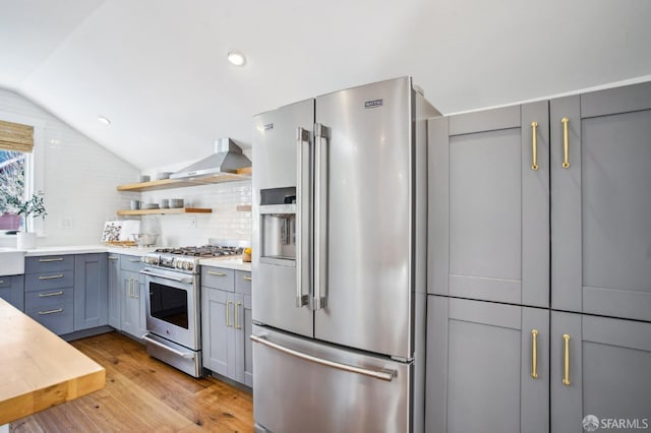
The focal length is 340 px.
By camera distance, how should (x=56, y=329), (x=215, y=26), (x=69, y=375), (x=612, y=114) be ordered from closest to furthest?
(x=69, y=375), (x=612, y=114), (x=215, y=26), (x=56, y=329)

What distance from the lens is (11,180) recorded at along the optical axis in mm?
3988

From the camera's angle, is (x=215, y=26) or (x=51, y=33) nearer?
(x=215, y=26)

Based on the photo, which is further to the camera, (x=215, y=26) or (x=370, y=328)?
(x=215, y=26)

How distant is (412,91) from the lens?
154cm

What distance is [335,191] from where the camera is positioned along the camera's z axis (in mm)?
1698

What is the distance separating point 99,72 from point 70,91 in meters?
0.73

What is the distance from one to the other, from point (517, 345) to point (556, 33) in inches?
58.4

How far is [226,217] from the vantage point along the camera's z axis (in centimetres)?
373

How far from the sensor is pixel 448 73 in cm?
204

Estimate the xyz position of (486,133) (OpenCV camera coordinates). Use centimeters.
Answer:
(72, -37, 153)

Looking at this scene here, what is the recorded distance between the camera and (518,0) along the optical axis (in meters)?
1.61

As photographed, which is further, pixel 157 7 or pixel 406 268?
pixel 157 7

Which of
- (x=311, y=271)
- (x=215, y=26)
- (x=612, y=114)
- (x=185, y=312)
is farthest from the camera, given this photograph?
(x=185, y=312)

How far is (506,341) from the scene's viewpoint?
1.46 meters

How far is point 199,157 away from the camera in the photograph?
395 centimetres

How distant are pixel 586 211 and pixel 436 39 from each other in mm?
1184

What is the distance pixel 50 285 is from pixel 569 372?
438 centimetres

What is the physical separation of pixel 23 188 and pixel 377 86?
4545mm

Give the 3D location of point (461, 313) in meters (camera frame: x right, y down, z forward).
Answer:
(0.62, 0.44, 1.56)

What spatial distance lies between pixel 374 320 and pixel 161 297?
234cm

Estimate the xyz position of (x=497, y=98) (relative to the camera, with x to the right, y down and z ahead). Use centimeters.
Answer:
(104, -71, 206)

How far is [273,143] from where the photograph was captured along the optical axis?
195cm
